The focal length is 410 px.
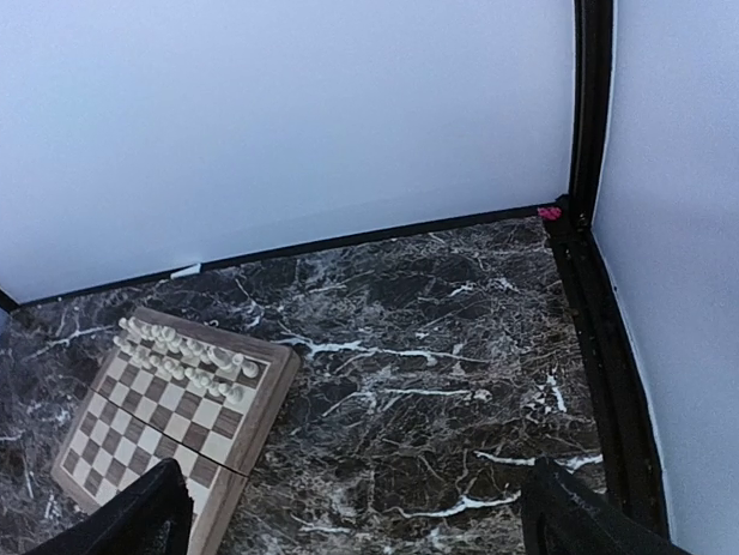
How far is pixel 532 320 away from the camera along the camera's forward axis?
39.8 centimetres

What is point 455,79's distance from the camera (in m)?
0.380

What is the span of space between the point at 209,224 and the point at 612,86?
0.536 m

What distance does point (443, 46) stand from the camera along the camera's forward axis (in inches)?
13.80

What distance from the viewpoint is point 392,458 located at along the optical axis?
354 millimetres

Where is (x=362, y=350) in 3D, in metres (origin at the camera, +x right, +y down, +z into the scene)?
(-0.007, 0.078, 0.432)

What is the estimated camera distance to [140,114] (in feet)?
1.317

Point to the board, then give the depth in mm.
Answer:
(175,410), 414 mm

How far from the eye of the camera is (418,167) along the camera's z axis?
1.544ft

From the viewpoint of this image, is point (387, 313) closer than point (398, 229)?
Yes

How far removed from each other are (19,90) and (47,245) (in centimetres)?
32.5

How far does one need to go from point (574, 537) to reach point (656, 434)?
0.337 meters

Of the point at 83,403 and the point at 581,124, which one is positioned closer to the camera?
the point at 581,124

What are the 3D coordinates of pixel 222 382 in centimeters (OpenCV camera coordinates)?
(-16.1, 11.6, 42.1)

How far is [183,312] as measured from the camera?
54.1 cm

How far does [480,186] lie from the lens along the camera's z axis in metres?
0.491

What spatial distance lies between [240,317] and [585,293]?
1.362ft

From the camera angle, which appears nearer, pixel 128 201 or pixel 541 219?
pixel 541 219
